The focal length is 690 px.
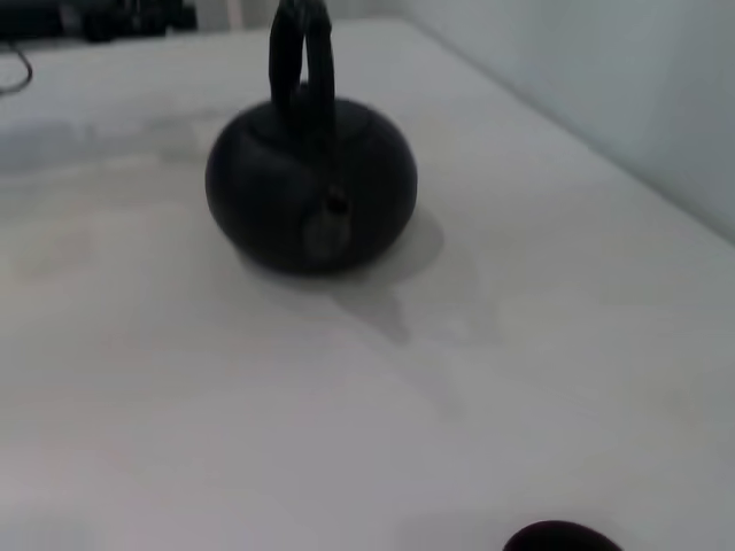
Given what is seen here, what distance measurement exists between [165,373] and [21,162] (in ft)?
0.923

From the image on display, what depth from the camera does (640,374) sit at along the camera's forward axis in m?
0.359

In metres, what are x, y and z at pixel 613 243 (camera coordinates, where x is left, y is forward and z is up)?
(-0.155, 0.456, 0.022)

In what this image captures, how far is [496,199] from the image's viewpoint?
50.1cm

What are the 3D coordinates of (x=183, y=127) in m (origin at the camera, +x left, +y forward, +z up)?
(0.163, 0.592, 0.127)

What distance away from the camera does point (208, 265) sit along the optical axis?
433mm

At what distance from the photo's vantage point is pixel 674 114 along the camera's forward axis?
480 millimetres

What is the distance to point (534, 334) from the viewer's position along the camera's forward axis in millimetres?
384

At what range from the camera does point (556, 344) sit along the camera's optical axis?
1.240 ft

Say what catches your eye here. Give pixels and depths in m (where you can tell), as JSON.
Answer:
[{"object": "teapot", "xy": [311, 186], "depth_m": 0.375}, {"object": "pale wall", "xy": [609, 80], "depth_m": 0.530}, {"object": "teacup", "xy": [562, 536]}]

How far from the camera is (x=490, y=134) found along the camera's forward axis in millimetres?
584

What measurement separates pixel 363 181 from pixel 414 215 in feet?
0.338

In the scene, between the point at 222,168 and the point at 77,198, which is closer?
the point at 222,168

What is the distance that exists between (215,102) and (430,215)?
10.42 inches

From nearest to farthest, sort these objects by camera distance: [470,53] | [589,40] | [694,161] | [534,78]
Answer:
[694,161], [589,40], [534,78], [470,53]

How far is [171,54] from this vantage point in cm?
73.6

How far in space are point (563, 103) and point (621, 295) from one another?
0.776 feet
